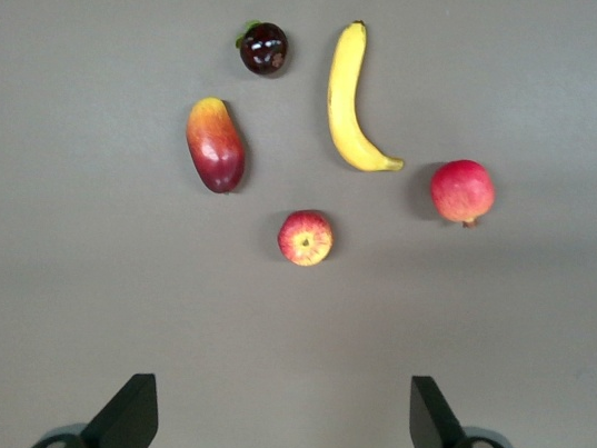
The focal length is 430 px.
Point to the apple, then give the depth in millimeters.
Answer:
[307,238], 546 millimeters

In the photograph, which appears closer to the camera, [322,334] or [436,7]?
[436,7]

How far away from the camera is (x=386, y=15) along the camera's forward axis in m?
0.55

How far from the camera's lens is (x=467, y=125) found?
0.57 metres

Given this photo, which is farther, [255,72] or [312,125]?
[312,125]

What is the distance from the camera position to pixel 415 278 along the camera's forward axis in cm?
60.8

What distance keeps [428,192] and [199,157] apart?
0.31 metres

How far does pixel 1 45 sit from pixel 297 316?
1.804ft

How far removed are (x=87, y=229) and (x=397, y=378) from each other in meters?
0.51

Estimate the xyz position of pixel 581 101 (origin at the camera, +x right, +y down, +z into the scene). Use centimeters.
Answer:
(36.9, -15.9, 55.0)

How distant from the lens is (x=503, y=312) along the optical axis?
0.61 metres

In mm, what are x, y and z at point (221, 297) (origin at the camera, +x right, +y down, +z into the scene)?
(-113, 108, 635)

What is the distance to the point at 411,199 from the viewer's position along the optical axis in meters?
0.59

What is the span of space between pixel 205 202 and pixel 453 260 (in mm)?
359

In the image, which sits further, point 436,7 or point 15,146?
point 15,146

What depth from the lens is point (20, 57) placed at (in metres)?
0.60

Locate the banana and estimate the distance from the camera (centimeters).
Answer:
(349, 103), 54.2 centimeters

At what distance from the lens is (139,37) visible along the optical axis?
0.58m

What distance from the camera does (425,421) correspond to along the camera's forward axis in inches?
5.07
